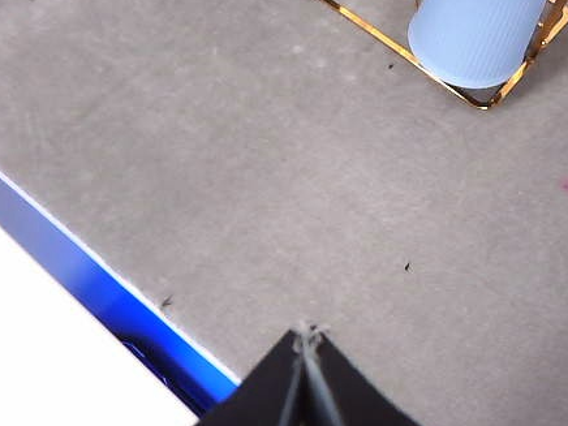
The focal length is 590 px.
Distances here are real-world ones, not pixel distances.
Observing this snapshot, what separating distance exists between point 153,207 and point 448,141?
0.217 m

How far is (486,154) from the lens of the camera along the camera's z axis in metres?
0.422

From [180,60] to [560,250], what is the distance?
30.9 centimetres

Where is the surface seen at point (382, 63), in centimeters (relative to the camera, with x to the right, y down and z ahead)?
(7.6, -11.6, 45.5)

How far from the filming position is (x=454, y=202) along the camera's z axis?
408 mm

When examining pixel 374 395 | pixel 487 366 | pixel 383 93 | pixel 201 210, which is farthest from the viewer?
pixel 383 93

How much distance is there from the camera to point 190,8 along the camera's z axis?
1.564 ft

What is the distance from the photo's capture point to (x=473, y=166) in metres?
0.419

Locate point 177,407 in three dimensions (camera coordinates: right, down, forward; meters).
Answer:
(-0.065, 0.118, 0.358)

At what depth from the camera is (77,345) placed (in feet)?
1.222

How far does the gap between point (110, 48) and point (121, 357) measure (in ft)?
0.776

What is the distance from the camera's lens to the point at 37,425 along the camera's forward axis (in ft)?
1.165

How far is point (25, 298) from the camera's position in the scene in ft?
1.260

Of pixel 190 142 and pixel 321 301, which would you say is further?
pixel 190 142

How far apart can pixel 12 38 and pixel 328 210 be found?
279 mm

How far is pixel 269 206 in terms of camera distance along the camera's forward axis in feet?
1.341

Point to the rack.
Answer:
[456, 89]

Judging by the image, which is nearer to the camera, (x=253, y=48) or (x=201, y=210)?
(x=201, y=210)
